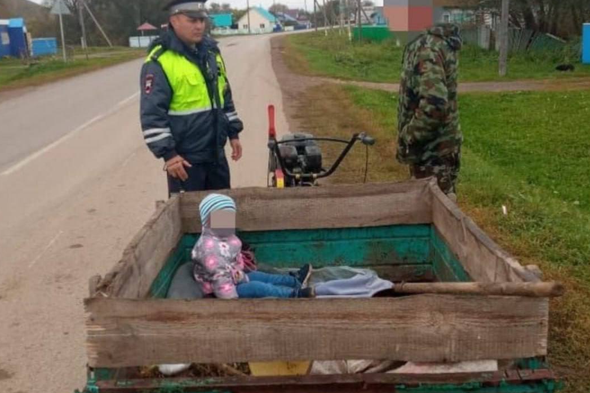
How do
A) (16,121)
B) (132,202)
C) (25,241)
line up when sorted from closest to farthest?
(25,241)
(132,202)
(16,121)

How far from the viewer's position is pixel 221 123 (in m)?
4.76

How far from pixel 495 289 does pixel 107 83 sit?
75.2 ft

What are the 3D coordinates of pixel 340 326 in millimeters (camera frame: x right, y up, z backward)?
(146, -419, -2347)

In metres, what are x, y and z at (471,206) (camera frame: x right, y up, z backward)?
(1.64, -0.10, -6.71)

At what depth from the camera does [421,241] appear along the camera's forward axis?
4.24 meters

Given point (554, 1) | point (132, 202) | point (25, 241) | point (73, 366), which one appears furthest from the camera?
point (554, 1)

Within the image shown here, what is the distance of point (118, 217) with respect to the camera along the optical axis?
7.25 m

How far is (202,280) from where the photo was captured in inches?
144

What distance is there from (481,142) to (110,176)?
19.4ft

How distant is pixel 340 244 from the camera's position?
4318mm

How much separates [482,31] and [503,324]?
121 feet

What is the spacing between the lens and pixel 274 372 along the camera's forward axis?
266 cm

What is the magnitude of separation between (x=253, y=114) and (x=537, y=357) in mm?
12365

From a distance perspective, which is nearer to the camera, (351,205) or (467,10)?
(351,205)

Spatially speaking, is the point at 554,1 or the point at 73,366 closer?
the point at 73,366

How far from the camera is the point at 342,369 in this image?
261 centimetres

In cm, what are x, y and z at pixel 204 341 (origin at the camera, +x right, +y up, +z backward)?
(-29, -47, -237)

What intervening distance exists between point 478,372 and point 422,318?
235 mm

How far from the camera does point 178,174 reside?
4520 millimetres

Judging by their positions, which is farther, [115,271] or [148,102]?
[148,102]

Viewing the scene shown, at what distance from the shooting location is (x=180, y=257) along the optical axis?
13.6 feet

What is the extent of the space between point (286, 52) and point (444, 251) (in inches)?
1421
